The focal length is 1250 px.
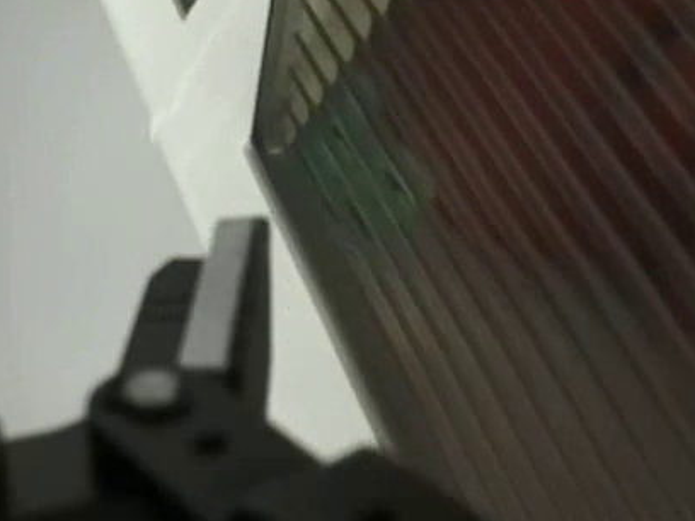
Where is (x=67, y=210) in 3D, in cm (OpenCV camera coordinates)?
(-24.6, -4.6, 110.5)

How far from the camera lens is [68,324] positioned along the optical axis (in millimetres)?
1064

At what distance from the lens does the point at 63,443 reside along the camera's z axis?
0.12 m

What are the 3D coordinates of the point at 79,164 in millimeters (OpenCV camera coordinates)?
(-236, -86, 1105)

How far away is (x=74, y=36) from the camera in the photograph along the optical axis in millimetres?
1155

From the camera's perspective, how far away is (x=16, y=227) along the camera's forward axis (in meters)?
1.18

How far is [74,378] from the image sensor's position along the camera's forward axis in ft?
3.41

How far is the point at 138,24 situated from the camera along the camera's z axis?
0.43 metres

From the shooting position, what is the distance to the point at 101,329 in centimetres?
102.3

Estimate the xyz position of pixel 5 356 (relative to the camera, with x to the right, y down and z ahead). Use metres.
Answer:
(-0.305, 0.084, 1.141)

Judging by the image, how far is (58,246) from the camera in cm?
110.4

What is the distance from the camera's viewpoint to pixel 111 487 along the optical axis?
11.4cm
